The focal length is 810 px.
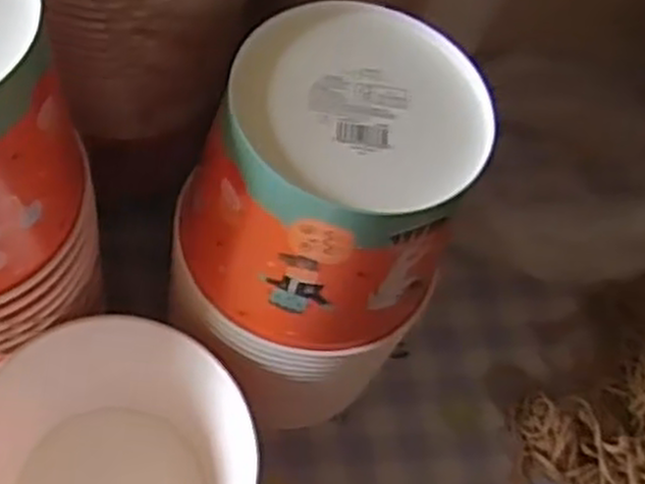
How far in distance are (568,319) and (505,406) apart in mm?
104

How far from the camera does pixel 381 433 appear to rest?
624 mm

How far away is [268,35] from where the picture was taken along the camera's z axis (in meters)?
0.412

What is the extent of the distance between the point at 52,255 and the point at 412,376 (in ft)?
1.059

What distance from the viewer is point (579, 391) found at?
66.3 centimetres

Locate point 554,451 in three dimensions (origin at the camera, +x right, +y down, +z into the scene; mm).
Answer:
(161, 149, 612)

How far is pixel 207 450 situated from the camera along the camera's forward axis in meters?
0.537

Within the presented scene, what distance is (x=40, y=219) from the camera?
0.395 meters

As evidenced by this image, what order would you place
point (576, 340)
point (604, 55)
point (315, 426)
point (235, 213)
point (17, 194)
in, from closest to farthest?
point (17, 194), point (235, 213), point (315, 426), point (576, 340), point (604, 55)

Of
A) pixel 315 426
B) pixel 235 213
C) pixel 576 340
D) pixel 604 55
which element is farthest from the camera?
pixel 604 55

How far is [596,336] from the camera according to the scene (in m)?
0.686

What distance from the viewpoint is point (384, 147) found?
403 mm

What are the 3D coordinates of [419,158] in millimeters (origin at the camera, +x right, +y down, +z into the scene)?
(45, -41, 399)

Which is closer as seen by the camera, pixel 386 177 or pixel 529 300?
pixel 386 177

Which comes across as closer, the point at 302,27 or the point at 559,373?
the point at 302,27

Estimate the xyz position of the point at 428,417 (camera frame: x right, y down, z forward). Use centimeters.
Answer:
(7.7, 13.2, 63.6)

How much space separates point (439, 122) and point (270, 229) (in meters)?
0.099

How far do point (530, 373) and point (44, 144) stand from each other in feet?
1.453

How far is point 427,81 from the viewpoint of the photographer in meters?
0.421

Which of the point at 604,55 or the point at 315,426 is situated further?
the point at 604,55

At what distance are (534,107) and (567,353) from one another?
0.869ft

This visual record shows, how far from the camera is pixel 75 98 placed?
0.489m
